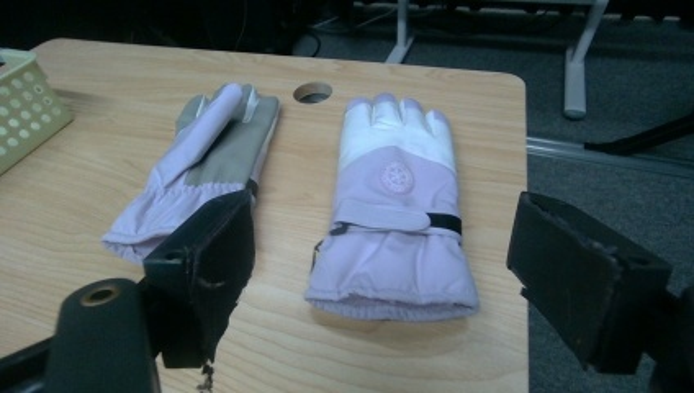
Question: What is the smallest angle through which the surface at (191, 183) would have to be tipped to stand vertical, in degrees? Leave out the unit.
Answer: 81

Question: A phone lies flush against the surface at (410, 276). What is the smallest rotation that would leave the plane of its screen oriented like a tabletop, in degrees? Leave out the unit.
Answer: 14

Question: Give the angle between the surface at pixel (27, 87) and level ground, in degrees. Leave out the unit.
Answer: 85

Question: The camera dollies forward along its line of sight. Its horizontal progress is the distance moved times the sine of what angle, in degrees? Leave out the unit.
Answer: 42

